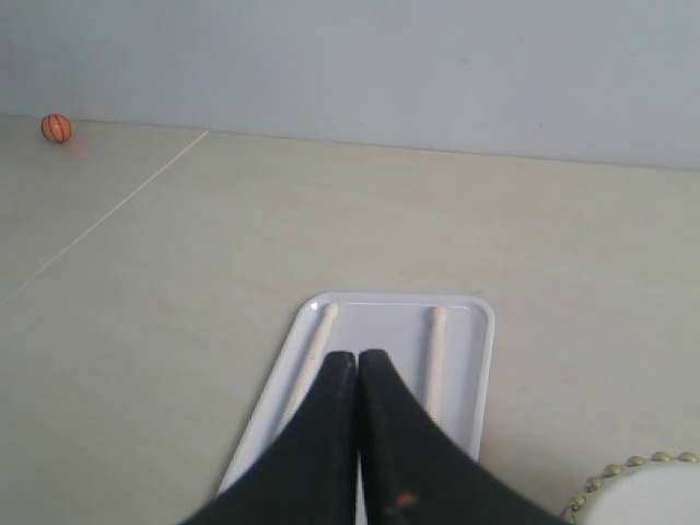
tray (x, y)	column 485, row 329
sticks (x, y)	column 438, row 349
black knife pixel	Not in frame
